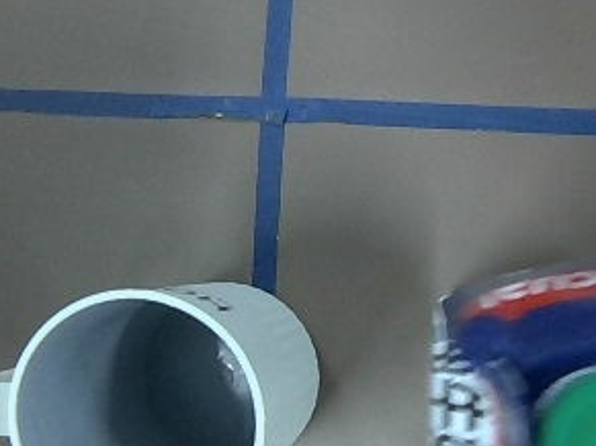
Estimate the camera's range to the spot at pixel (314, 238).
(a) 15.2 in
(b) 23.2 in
a
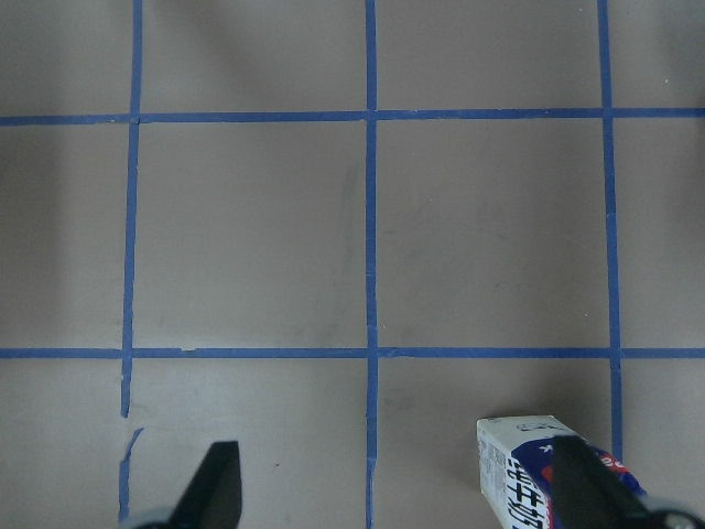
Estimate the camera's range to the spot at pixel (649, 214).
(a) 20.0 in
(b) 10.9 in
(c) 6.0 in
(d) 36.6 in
a
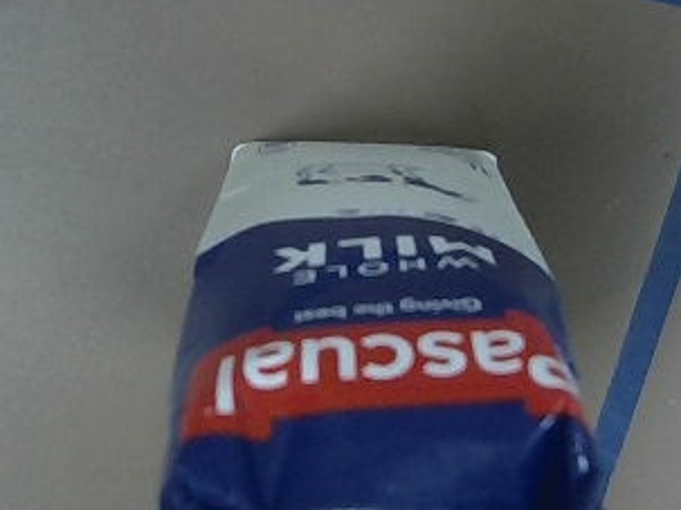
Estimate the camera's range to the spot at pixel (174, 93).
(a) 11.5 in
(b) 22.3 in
a
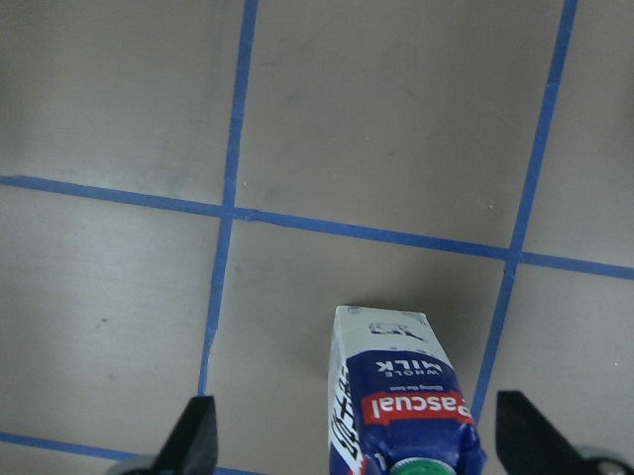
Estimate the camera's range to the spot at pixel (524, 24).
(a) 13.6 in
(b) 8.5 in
a
